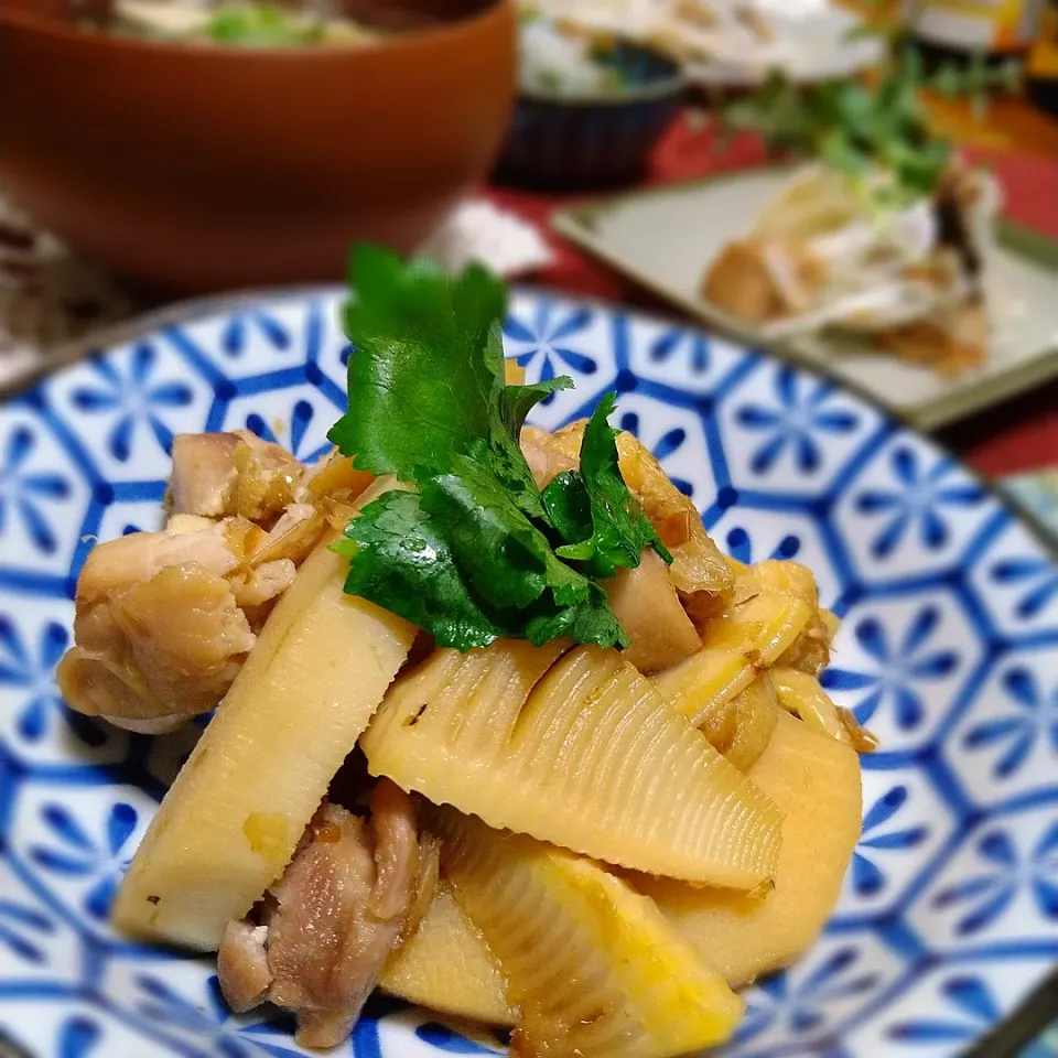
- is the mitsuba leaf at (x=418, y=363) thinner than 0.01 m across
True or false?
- False
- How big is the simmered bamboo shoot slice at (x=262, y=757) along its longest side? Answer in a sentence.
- Based on the photo, the length of the simmered bamboo shoot slice at (x=262, y=757) is estimated at 0.069 m.
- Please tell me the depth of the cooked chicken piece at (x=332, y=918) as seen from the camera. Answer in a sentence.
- The camera sees the cooked chicken piece at (x=332, y=918) at a depth of 0.236 m.
